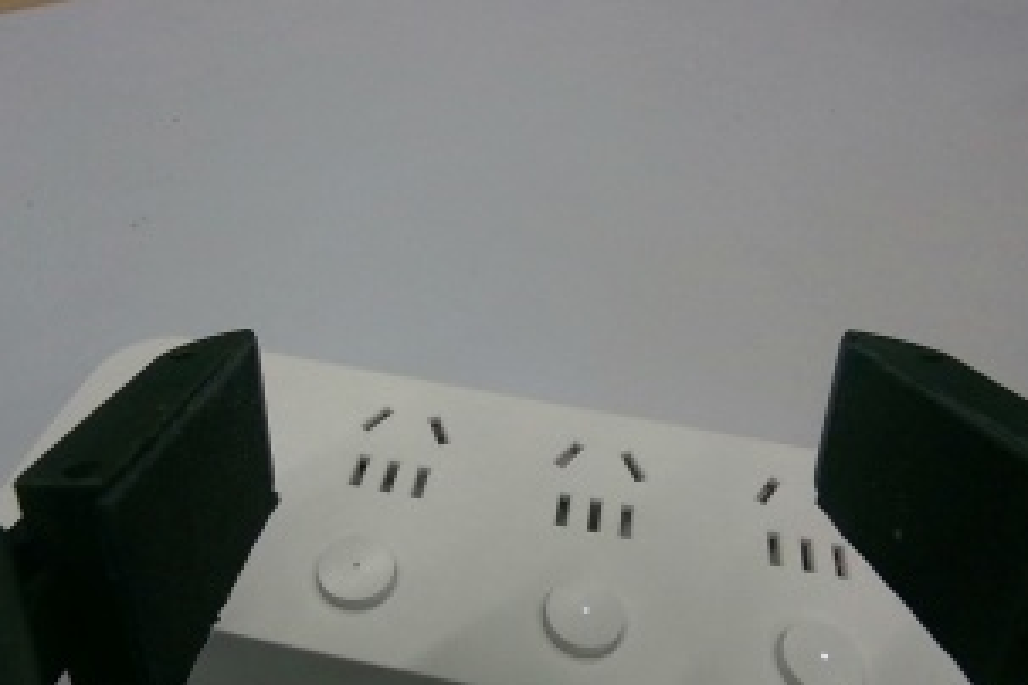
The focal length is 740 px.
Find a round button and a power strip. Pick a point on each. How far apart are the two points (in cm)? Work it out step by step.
Round button: at (815, 652), depth ≈ 13.2 cm
Power strip: at (558, 584), depth ≈ 13.9 cm
Difference across the image ≈ 4.7 cm
Depth difference = 13.9 - 13.2 = 0.7 cm
Distance = sqrt(difference across the image^2 + depth difference^2) = sqrt(4.7^2 + 0.7^2) = 4.8 cm
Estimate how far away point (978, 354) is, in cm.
23.4
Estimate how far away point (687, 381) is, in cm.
22.0
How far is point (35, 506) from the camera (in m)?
0.069
